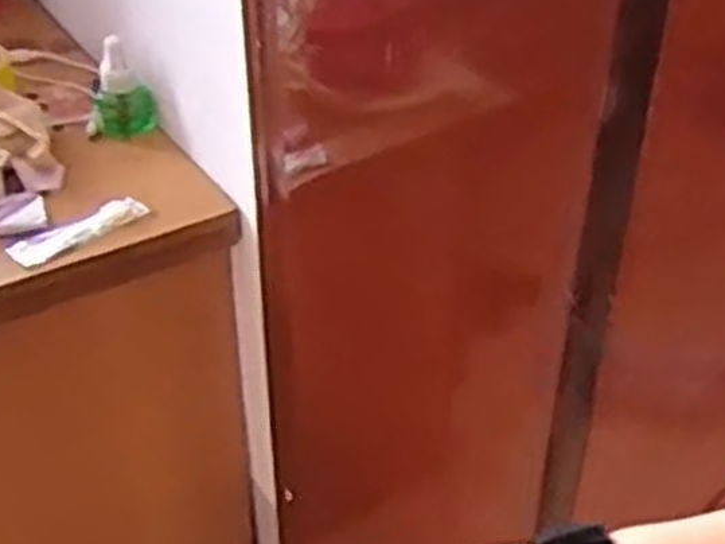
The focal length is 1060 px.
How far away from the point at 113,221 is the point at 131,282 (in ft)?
0.15

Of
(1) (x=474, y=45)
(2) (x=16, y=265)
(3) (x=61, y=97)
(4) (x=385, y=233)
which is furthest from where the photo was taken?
(1) (x=474, y=45)

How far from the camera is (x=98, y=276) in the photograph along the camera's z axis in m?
0.77

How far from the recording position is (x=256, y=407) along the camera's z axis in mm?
965

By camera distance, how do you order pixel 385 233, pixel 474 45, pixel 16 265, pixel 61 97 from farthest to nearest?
pixel 474 45 > pixel 61 97 > pixel 385 233 > pixel 16 265

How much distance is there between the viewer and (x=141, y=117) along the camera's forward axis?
90.2 centimetres

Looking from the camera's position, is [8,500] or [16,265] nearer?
[16,265]

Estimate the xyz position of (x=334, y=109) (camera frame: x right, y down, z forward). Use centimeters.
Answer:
(-2.3, -13.3, 87.9)

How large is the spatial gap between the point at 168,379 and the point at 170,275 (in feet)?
0.39

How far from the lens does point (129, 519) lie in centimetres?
95.7

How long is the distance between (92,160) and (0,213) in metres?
0.10

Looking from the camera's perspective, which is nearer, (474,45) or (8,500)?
(8,500)

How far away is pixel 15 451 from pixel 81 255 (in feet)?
0.65

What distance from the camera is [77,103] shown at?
95.8 centimetres

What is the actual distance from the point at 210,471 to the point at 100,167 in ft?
0.98

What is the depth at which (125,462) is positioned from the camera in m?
0.92

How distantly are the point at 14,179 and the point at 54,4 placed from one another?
394 millimetres

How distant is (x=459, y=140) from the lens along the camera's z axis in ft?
2.79

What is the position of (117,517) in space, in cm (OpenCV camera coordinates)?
(-21.7, 21.9, 94.8)

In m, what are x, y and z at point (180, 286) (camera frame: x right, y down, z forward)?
(-0.139, 0.011, 0.824)

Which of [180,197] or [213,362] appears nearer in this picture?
[180,197]

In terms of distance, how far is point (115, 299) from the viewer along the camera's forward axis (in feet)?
2.60

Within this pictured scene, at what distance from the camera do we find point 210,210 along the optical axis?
0.80m
